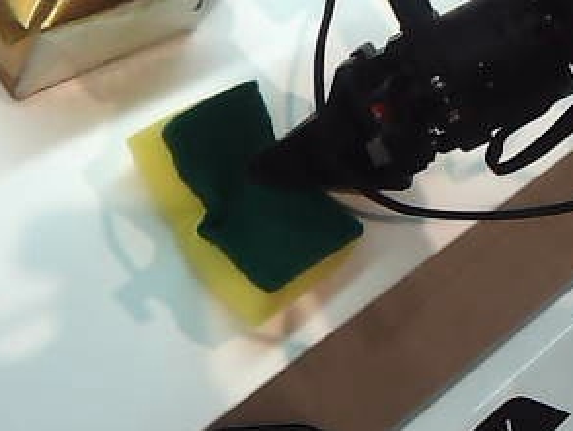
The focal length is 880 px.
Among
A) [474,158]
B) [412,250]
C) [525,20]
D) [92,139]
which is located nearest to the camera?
[525,20]

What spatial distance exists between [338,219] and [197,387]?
101 millimetres

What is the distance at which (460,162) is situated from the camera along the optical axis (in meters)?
0.488

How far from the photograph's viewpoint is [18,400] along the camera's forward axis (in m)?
0.364

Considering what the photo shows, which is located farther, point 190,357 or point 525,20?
point 190,357

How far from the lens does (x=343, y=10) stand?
49.0 centimetres

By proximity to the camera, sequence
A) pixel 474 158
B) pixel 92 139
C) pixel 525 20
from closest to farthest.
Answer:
pixel 525 20
pixel 92 139
pixel 474 158

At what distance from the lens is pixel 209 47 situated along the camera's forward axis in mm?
448

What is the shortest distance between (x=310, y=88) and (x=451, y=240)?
0.110 meters

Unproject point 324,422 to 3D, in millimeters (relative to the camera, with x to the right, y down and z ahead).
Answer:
(49, 262, 1146)

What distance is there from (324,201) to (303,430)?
72.5 cm

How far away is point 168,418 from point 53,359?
0.054 m

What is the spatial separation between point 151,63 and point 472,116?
162mm

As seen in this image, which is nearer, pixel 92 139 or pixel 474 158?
pixel 92 139

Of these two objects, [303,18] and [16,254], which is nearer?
[16,254]

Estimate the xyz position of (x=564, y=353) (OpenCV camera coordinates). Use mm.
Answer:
(151, 75, 480)

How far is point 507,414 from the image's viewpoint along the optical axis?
453 millimetres

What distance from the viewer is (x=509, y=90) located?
36.1cm

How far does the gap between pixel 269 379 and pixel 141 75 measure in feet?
0.514

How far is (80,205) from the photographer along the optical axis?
398 millimetres

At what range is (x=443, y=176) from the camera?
48.0 cm

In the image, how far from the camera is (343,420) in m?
1.155

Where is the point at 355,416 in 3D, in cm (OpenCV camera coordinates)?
(9.0, 25.9, 115.9)
